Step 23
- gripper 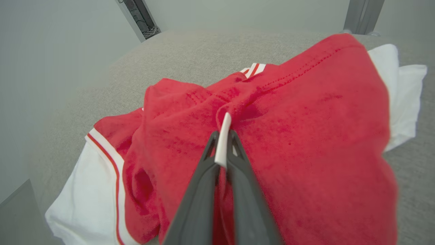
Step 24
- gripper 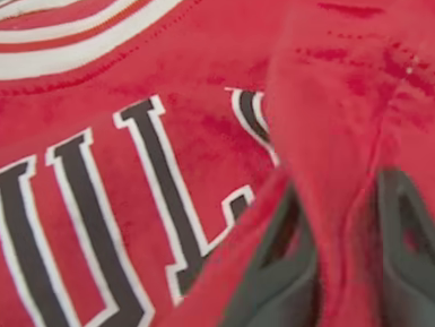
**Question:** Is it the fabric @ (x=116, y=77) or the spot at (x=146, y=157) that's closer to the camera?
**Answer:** The spot at (x=146, y=157) is nearer the lens.

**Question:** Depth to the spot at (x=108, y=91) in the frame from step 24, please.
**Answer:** It's roughly 18.5cm from the lens.

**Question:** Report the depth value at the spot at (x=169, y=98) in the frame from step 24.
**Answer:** Close to 16.3cm.

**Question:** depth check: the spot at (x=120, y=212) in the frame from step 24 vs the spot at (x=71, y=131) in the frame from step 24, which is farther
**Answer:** The spot at (x=71, y=131) in the frame from step 24 is the more distant one.

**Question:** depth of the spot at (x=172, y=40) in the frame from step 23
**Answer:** About 42.1cm from the camera.

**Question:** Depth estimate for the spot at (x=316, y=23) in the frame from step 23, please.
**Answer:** That's 51.6cm.

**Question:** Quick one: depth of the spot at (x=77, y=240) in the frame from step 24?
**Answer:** Estimated at 14.5cm.

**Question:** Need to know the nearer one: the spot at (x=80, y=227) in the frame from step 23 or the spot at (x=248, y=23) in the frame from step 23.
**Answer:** Looks like the spot at (x=80, y=227) in the frame from step 23.

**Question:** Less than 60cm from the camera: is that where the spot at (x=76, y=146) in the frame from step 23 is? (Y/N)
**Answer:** Y

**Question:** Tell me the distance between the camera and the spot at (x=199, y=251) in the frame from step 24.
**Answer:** Somewhere near 13.6cm.

